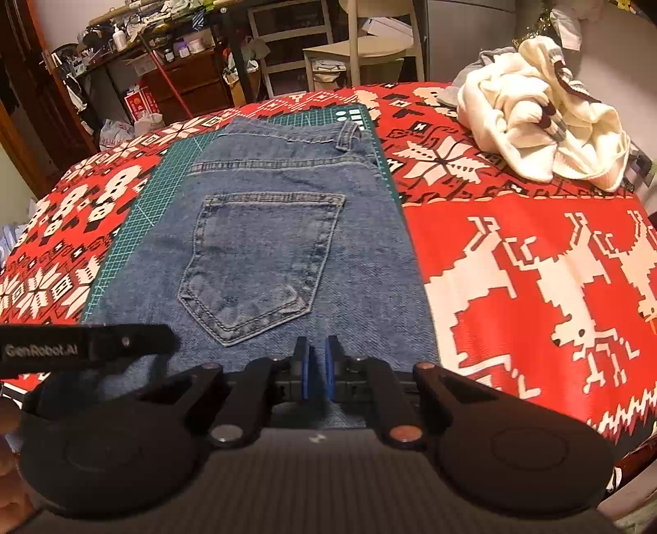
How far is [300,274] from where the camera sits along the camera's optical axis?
0.648 feet

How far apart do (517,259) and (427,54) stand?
4.907 feet

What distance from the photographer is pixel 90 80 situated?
1490 millimetres

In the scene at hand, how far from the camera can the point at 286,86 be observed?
1664 millimetres

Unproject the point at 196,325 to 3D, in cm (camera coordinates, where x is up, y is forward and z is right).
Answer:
(-3.7, 19.0, -8.0)

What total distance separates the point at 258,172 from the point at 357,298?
0.150 m

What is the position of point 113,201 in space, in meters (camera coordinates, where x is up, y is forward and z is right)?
(0.095, 0.349, -0.282)

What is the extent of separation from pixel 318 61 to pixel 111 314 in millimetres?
1771

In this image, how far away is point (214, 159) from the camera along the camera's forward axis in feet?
0.898

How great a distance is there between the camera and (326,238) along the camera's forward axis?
0.692 ft

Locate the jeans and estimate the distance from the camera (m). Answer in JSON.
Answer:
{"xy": [263, 230], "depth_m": 0.223}

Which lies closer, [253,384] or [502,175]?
[253,384]

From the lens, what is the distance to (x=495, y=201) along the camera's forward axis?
0.235m

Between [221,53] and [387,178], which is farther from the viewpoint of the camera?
[221,53]

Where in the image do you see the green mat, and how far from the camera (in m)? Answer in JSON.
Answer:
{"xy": [136, 230], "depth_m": 0.292}

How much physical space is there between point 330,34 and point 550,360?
189.6 centimetres

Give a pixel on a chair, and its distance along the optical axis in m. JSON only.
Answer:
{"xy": [370, 49], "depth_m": 0.880}

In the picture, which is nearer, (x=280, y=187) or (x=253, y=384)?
(x=253, y=384)

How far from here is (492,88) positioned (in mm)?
238

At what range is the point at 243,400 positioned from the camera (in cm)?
7.1
